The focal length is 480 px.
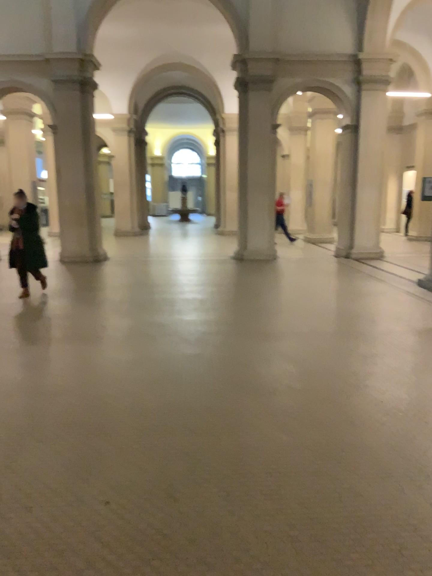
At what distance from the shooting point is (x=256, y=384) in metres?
3.90

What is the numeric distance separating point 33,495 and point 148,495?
0.60m

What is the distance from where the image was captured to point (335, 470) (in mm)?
2709

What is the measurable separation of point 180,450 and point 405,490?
127cm

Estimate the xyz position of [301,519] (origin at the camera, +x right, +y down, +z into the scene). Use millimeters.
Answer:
(413, 1138, 2305)

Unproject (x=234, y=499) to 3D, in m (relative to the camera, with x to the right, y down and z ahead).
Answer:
(0.10, 1.11, 2.46)

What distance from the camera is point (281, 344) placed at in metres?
4.90

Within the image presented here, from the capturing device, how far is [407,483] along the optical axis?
2.60m

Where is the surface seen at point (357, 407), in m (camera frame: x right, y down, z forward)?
(1.03, 0.91, 3.49)

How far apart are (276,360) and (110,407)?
1.66 m

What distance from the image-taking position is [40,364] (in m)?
4.36

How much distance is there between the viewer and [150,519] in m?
2.31

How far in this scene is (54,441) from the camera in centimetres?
303

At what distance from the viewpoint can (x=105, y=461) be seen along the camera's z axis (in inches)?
110

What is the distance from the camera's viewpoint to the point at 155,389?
3.81m

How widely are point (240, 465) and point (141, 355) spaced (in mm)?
2036

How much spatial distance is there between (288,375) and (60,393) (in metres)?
1.85
